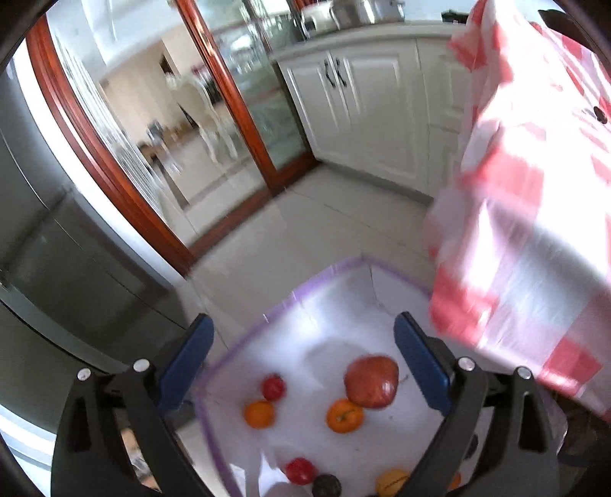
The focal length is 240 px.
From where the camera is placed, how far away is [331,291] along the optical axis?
257mm

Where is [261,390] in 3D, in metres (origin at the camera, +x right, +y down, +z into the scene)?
(-0.059, 0.185, 0.274)

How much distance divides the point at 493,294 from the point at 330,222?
3.503 feet

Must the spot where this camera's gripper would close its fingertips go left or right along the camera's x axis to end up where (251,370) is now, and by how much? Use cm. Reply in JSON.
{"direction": "left", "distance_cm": 6.5}

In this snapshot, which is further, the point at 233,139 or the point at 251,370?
the point at 233,139

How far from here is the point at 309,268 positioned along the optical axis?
1017 millimetres

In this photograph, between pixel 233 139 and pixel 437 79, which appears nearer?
pixel 437 79

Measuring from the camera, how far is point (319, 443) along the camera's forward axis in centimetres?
21.7

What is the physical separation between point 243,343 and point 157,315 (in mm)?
1025

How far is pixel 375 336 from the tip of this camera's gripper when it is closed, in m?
0.196

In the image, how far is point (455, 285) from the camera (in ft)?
0.368

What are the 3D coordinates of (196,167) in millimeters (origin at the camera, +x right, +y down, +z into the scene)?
(-1246, -975, 2371)

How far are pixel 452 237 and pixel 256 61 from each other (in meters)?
1.455

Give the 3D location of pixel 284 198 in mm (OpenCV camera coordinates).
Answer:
(-123, -329, 1413)

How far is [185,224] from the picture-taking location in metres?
1.673

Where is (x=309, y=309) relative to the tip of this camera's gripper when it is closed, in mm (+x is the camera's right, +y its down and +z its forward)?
(5, 28, 126)

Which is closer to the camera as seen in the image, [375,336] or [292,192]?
[375,336]

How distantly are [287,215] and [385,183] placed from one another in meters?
0.559

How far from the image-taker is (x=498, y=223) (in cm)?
9.0

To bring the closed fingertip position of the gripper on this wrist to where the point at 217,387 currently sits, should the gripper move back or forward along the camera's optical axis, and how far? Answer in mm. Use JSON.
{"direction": "forward", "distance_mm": 99}

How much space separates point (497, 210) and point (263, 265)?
1080 mm

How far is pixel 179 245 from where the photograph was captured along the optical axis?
125.9 cm

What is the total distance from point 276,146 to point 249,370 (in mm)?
1408

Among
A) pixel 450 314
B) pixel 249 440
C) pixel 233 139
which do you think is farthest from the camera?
pixel 233 139

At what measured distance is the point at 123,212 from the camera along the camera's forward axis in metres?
0.917

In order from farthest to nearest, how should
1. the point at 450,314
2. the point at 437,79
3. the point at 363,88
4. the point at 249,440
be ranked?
the point at 363,88 > the point at 437,79 > the point at 249,440 > the point at 450,314

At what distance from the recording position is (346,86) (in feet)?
2.563
